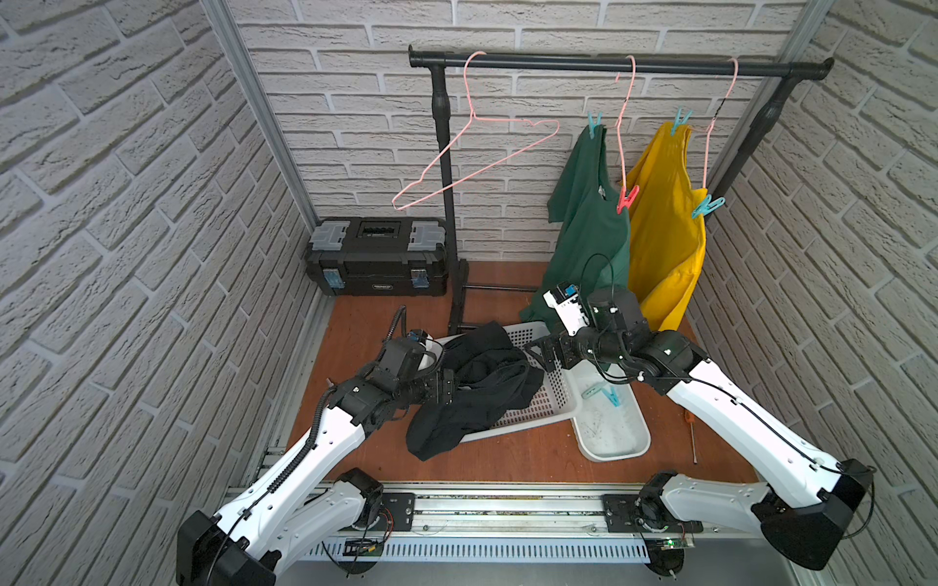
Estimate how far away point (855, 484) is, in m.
0.41
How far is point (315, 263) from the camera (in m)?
1.00
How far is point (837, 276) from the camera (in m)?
0.67
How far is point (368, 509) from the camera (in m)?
0.66
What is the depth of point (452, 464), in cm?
82.5
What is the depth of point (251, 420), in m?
0.86
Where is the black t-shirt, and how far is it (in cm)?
(484, 366), 88.5 cm
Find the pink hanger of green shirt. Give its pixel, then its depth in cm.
(619, 140), 61.3 cm
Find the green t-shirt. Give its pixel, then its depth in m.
(587, 225), 0.729 m
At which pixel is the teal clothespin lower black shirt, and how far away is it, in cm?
(610, 392), 93.3 cm
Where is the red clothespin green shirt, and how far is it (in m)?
(626, 200), 0.572 m
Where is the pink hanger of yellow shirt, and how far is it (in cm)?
(707, 145), 61.3 cm
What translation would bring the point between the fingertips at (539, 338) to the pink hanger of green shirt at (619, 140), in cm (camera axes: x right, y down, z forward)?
12.1, -35.6, -10.9
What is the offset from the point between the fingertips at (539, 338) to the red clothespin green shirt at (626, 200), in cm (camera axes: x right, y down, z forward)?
11.6, -24.0, -15.0
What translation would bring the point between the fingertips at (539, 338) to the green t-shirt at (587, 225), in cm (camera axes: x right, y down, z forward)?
10.1, -23.2, 0.7
